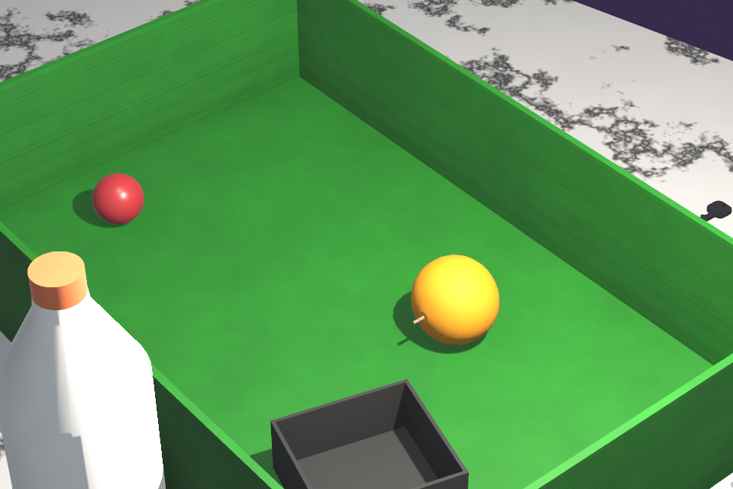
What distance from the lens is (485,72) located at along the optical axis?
162.0cm

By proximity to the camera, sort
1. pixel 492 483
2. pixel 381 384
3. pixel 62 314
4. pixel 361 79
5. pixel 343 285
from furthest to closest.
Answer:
pixel 361 79 → pixel 343 285 → pixel 381 384 → pixel 492 483 → pixel 62 314

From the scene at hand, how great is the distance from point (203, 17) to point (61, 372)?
0.633 m

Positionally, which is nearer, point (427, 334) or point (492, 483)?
point (492, 483)

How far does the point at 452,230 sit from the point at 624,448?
0.377 metres

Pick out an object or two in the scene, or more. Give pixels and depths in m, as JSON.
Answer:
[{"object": "key", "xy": [717, 211], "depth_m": 1.448}]

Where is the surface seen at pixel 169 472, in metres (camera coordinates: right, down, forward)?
(-0.135, 0.155, 1.176)

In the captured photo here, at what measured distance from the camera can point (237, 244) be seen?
141.8 cm

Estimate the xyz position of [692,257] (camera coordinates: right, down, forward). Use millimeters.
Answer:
(240, 9, 1268)

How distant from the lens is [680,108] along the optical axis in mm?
1571

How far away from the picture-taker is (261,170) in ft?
4.914

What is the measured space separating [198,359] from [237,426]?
0.080 m

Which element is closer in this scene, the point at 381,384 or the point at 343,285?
the point at 381,384

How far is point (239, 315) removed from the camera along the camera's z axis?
4.425ft

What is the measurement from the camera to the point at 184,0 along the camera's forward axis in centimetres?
172.5

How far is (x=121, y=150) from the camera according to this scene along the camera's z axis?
4.958ft

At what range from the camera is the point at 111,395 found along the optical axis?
933 mm

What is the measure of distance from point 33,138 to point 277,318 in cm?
27.2
